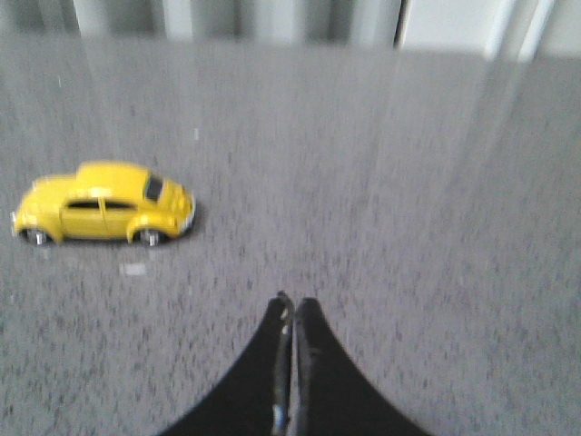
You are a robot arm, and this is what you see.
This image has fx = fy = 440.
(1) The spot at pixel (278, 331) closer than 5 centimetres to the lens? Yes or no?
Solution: no
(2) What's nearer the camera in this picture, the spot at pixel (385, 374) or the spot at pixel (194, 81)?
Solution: the spot at pixel (385, 374)
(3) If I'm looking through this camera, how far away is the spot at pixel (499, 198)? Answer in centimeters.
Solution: 34.5 centimetres
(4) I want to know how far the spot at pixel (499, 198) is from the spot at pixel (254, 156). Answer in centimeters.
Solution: 19.7 centimetres
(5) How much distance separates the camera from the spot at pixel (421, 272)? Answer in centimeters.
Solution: 28.0 centimetres
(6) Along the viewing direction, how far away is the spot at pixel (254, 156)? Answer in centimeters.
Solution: 37.2 centimetres
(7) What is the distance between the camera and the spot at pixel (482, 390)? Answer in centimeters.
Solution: 22.3 centimetres
